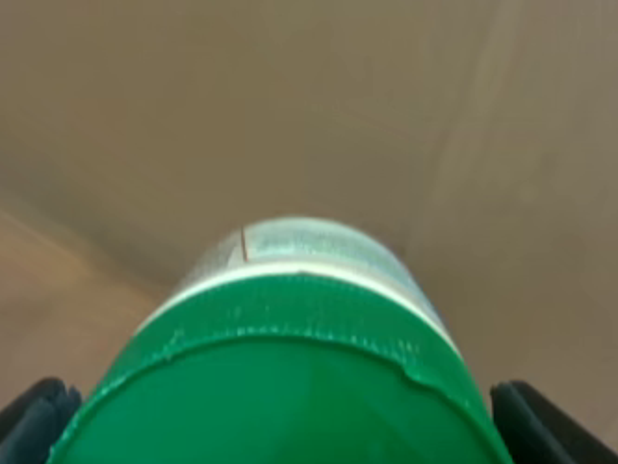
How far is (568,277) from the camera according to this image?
291 mm

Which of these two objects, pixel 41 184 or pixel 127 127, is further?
pixel 41 184

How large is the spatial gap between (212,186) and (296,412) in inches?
12.10

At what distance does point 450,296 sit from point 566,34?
0.523 feet

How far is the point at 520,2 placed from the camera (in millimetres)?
220

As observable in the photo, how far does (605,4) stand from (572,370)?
200mm

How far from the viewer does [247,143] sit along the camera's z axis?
1.084 ft

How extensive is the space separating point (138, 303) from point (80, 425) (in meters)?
0.408

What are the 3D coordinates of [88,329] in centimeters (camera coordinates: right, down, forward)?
(-16.2, 7.1, 44.4)

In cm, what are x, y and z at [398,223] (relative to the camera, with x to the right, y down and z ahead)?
(4.7, -0.5, 31.8)

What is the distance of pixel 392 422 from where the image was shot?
0.071 meters

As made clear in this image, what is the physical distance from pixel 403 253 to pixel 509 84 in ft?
0.384

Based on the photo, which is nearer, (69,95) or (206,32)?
(206,32)

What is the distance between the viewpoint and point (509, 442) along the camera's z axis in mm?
87

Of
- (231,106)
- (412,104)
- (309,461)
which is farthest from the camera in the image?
(231,106)

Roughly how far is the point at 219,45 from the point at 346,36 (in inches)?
2.76

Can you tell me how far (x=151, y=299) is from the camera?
1.537 feet

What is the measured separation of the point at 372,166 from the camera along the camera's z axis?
301 mm

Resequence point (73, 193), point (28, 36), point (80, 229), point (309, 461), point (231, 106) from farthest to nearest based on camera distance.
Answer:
point (80, 229) → point (73, 193) → point (28, 36) → point (231, 106) → point (309, 461)

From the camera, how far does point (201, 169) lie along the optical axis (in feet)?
1.190

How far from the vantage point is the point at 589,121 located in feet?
0.782

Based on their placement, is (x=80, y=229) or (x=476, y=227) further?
(x=80, y=229)

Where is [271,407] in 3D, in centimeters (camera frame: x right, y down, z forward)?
(-0.4, 2.0, 7.0)
